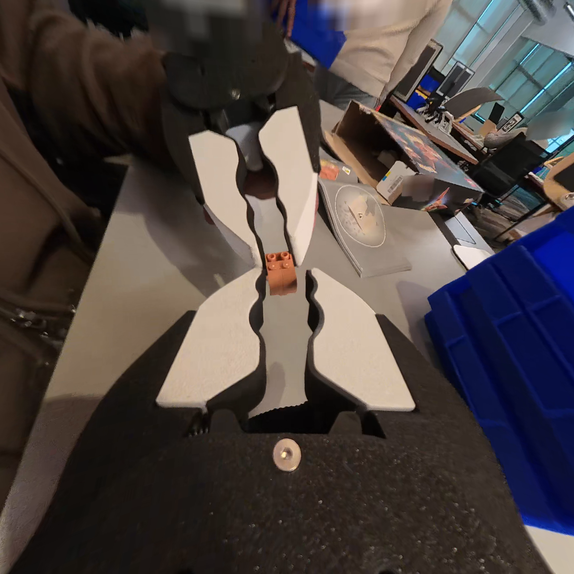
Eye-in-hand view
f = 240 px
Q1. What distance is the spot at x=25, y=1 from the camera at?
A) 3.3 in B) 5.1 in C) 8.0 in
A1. C

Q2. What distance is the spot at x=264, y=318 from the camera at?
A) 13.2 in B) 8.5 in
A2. B

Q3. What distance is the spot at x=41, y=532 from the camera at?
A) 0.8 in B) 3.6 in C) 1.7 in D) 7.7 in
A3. C

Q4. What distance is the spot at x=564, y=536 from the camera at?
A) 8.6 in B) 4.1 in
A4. A

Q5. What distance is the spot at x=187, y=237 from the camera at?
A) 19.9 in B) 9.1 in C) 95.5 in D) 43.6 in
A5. B

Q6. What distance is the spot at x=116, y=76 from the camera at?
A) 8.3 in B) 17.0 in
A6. A

